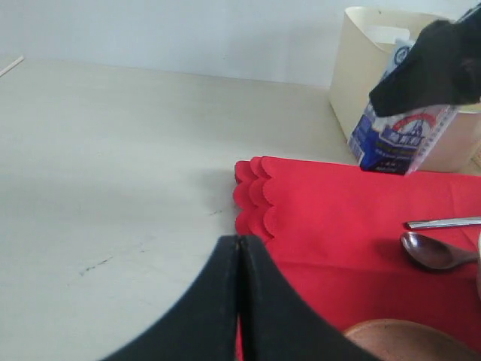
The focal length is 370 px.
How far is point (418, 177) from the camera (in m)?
0.427
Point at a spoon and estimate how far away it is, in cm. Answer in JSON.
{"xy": [433, 253], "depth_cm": 34.6}
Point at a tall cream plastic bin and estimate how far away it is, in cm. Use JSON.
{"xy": [378, 34], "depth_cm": 61.1}
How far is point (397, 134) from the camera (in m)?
0.265
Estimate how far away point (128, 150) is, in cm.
46.3
